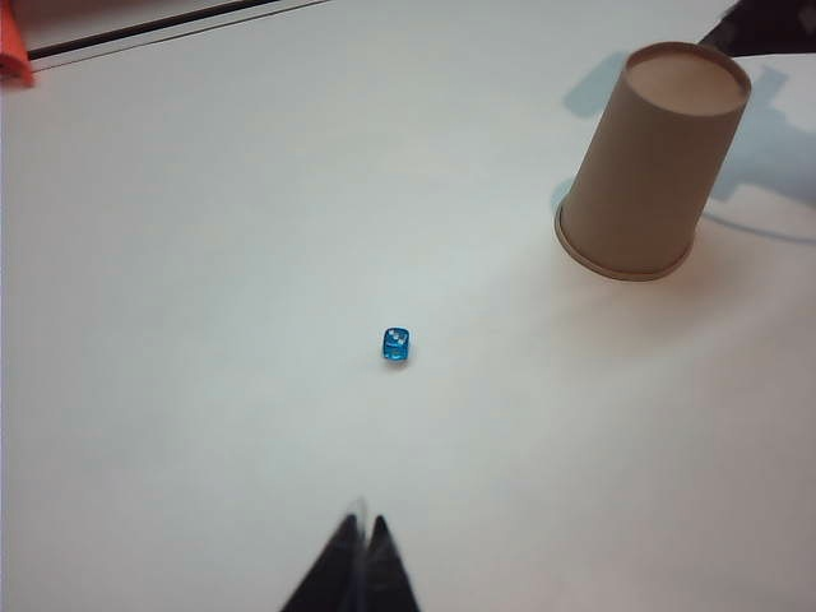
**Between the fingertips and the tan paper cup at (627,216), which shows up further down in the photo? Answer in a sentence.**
In the photo, the fingertips appear further down.

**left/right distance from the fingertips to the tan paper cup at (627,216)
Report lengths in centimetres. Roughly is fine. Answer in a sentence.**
The left/right gap between the gripper fingers and the tan paper cup at (627,216) measures 11 centimetres to the right.

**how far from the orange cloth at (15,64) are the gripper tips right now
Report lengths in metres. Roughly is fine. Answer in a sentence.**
The orange cloth at (15,64) lies roughly 0.44 metres from the fingertips.

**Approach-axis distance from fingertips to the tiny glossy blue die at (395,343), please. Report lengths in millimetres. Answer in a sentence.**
Moving straight along its axis, the tool tip reaches the level of the tiny glossy blue die at (395,343) after 157 millimetres.

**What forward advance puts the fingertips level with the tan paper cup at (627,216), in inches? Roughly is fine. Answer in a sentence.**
The gripper's remaining advance to be level with the tan paper cup at (627,216) is 8 inches.

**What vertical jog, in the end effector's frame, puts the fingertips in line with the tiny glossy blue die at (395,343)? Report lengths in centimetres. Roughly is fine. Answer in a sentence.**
For the arm to point straight at the tiny glossy blue die at (395,343), its up/down shift in the gripper's frame is 6 centimetres down.

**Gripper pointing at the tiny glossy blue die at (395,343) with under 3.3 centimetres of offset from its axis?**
Nope

